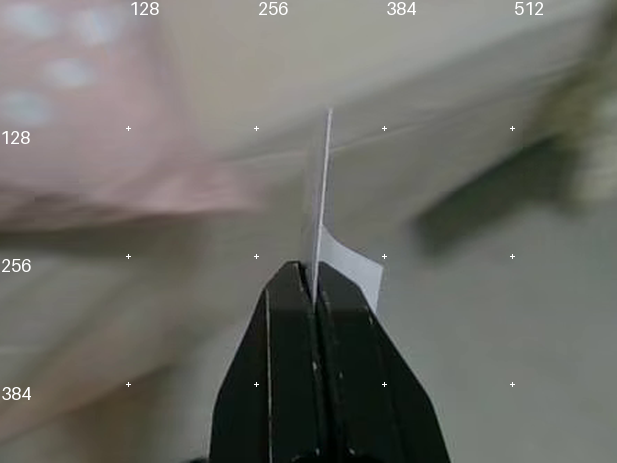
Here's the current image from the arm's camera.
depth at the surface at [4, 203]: 23 cm
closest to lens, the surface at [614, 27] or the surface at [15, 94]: the surface at [15, 94]
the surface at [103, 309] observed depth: 39 cm
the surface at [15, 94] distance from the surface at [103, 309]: 21 cm
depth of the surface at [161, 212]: 25 cm
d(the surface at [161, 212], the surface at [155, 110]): 5 cm
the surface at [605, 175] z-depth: 53 cm
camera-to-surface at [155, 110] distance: 23 cm
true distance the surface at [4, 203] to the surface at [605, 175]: 50 cm
